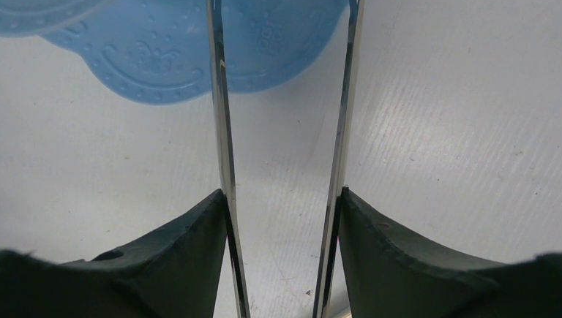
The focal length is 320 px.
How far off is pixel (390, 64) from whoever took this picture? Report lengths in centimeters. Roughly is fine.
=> 20 centimeters
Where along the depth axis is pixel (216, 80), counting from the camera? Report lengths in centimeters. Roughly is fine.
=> 22 centimeters
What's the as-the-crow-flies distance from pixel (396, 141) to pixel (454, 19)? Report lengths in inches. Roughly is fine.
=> 3 inches
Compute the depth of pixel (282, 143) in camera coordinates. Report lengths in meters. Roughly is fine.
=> 0.23 meters
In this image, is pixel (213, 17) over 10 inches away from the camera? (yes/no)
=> no
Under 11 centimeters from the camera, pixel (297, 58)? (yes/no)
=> no
